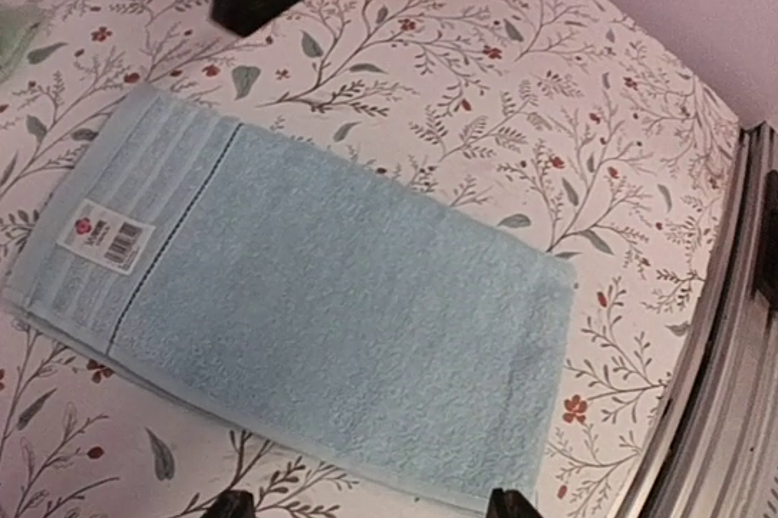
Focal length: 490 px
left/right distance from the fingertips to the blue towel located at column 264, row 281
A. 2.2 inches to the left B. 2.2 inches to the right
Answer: A. 2.2 inches to the left
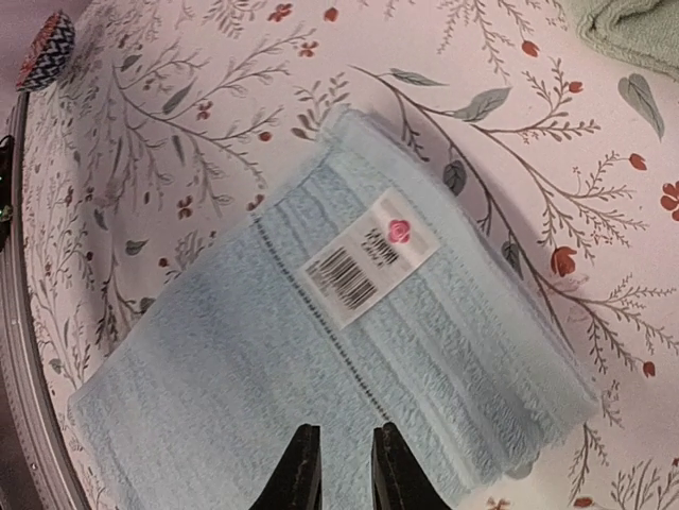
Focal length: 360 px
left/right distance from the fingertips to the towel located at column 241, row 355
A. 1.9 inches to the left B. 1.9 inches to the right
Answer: A. 1.9 inches to the left
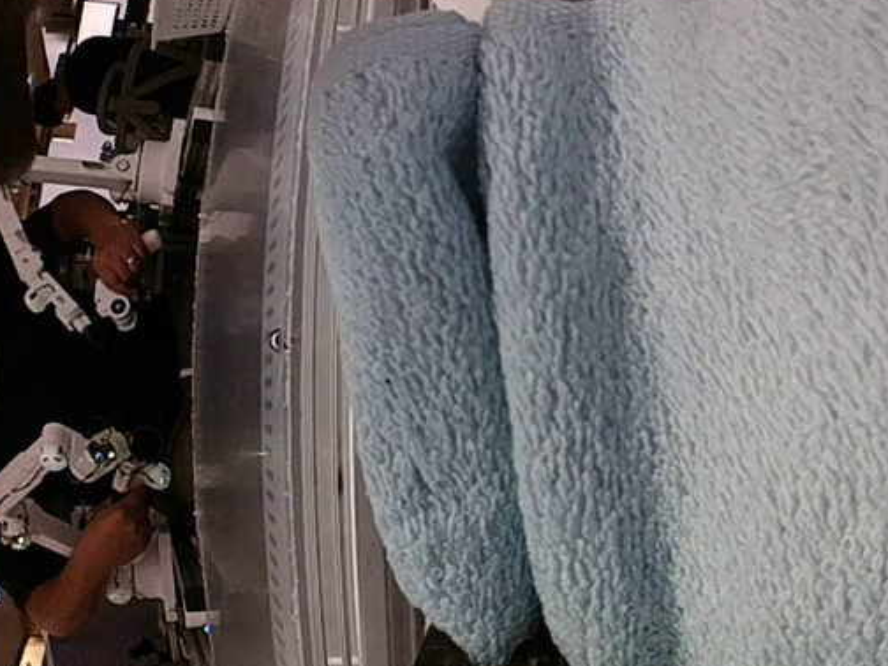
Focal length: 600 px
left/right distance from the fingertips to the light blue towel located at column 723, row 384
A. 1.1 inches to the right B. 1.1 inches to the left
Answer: A. 1.1 inches to the right
